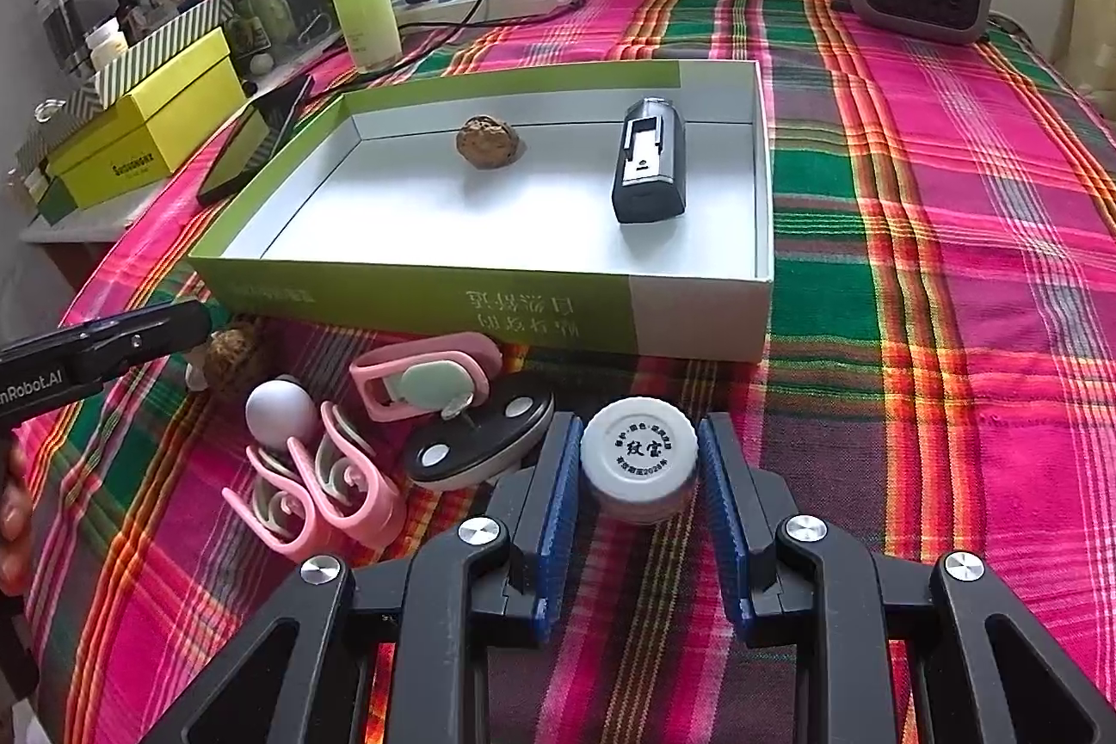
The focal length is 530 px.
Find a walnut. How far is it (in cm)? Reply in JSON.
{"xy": [490, 139], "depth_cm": 22.9}
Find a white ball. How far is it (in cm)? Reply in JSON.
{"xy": [280, 408], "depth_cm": 13.8}
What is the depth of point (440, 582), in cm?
6.5
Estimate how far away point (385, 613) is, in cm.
6.2
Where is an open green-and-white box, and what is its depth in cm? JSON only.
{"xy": [467, 305], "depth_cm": 15.9}
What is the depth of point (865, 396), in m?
0.144
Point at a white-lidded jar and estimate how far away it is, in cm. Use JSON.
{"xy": [639, 451], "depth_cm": 11.3}
